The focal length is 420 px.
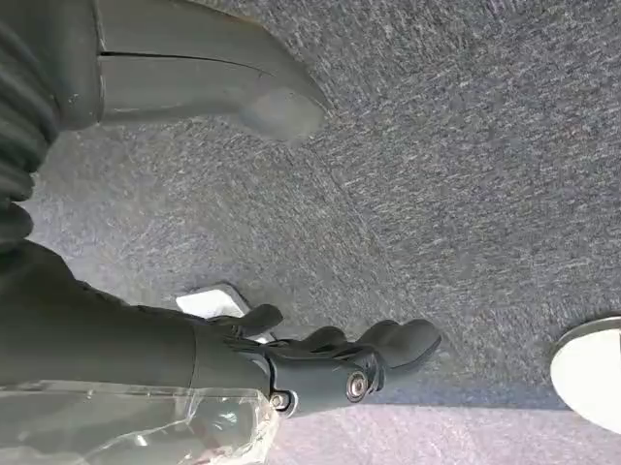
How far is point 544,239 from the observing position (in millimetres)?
694

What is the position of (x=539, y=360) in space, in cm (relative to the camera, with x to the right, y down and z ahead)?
(48.2, 27.2, 86.3)

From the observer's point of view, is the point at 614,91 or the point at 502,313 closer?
the point at 614,91

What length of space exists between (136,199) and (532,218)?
38.16 inches

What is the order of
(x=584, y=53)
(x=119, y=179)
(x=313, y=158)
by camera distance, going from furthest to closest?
1. (x=119, y=179)
2. (x=313, y=158)
3. (x=584, y=53)

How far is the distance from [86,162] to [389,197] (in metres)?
0.846

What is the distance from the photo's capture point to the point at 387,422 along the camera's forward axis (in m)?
1.296

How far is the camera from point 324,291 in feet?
3.414

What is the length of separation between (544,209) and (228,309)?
0.876m

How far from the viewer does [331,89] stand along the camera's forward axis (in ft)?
2.319

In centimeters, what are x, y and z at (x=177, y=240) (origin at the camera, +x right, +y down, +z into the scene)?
(-37.4, 2.3, 119.3)

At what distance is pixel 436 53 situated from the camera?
0.598 m

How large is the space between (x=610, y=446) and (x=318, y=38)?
3.494 feet

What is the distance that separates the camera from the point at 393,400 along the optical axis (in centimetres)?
120.5

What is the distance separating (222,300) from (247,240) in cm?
26.1

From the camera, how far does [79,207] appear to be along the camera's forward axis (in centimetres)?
132.0

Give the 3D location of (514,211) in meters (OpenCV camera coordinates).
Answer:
(0.342, -0.035, 0.689)

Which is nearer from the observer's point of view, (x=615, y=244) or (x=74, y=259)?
(x=615, y=244)

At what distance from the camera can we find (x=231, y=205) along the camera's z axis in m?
1.001

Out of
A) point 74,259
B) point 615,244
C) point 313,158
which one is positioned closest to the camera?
point 615,244

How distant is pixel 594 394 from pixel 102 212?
133.5 centimetres

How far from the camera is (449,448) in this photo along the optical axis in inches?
48.25

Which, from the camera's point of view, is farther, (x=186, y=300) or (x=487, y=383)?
(x=186, y=300)
